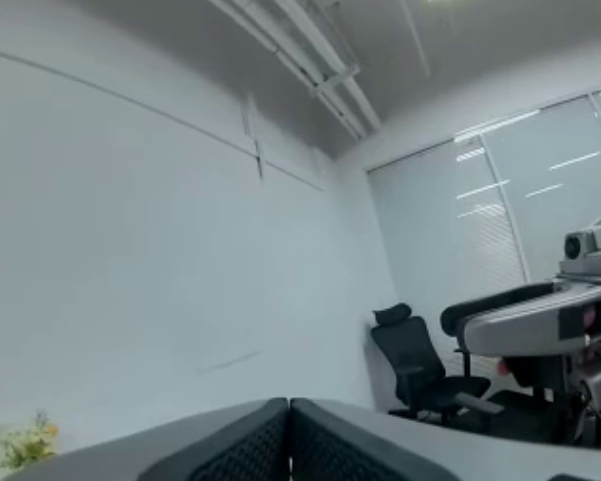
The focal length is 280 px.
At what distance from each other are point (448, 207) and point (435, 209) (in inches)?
4.40

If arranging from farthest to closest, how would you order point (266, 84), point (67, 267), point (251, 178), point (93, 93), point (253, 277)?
point (266, 84)
point (251, 178)
point (253, 277)
point (93, 93)
point (67, 267)

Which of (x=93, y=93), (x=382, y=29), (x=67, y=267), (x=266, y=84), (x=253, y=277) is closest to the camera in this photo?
(x=67, y=267)

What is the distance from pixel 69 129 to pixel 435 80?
270.3 cm

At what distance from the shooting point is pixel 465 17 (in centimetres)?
203.7

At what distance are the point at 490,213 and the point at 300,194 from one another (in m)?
1.50

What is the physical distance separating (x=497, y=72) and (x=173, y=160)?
2.58 metres

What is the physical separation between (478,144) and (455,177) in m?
0.33

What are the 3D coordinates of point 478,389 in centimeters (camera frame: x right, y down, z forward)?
(114.7, 93.4, 152.5)

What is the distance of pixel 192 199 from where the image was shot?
108.1cm

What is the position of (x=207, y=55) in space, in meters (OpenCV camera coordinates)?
(-0.507, -1.041, 1.410)

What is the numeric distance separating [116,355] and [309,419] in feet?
2.69

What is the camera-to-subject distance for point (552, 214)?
68.48 inches

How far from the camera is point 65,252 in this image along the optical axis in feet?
2.07

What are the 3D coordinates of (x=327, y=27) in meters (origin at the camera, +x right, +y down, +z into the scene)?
(0.222, -1.714, 2.014)

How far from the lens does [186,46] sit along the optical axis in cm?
127.4

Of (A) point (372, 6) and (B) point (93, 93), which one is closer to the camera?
(B) point (93, 93)

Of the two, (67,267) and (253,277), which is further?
(253,277)

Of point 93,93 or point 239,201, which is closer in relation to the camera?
point 93,93

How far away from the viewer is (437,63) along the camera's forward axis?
7.402 ft

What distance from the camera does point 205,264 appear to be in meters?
1.05

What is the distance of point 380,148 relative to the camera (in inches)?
100.40

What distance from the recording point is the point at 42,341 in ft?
1.71
